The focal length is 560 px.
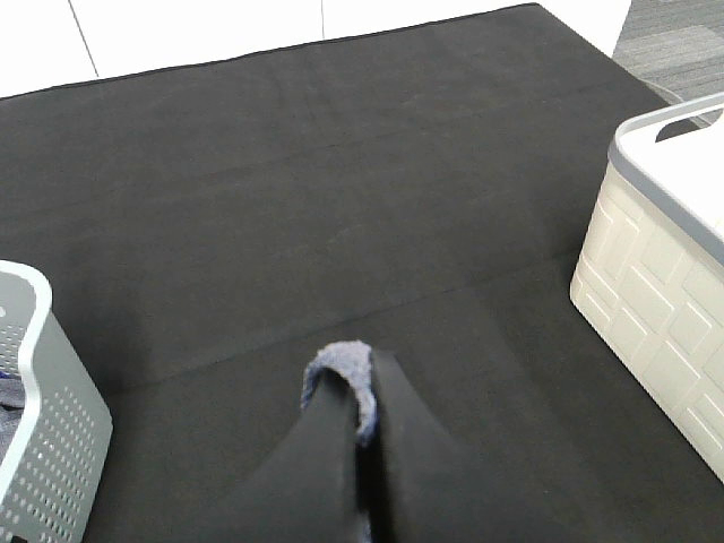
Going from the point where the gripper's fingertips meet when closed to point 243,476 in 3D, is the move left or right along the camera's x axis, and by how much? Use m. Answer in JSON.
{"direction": "left", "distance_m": 0.103}

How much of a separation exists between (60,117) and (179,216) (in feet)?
1.032

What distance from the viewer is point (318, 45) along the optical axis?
101.2 cm

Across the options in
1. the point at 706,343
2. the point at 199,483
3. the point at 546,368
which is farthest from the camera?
the point at 546,368

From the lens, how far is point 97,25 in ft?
3.051

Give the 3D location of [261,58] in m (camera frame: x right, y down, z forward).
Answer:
(-0.172, -0.330, 0.982)

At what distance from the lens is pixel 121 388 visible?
0.558 meters

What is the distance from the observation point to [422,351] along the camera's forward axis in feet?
1.915

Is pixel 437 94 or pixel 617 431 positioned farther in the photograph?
pixel 437 94

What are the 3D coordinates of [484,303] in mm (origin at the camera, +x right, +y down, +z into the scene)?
(139, 64, 624)

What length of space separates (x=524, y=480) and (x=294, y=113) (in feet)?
2.005

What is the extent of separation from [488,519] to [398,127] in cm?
81.3

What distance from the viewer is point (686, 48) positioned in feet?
7.566

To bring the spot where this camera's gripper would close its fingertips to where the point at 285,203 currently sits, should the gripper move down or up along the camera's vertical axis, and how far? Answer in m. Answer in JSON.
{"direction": "up", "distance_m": 0.089}

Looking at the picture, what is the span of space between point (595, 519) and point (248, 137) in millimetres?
643

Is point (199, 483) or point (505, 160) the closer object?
point (199, 483)

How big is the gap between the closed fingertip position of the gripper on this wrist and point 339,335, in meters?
0.481

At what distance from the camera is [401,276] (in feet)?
2.136

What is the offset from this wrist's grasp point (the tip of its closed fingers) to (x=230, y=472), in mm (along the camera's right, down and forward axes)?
(-116, 170, 381)

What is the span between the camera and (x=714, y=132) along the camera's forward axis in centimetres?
57.1

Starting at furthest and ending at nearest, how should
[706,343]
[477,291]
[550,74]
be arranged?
[550,74], [477,291], [706,343]

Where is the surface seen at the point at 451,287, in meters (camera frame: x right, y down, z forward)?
(0.105, 0.047, 0.639)

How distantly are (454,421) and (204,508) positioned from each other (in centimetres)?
23.6

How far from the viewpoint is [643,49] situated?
7.564 ft

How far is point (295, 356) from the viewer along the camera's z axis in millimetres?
580

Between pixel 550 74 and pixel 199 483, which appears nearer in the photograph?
pixel 199 483

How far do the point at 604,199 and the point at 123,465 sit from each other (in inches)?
19.72
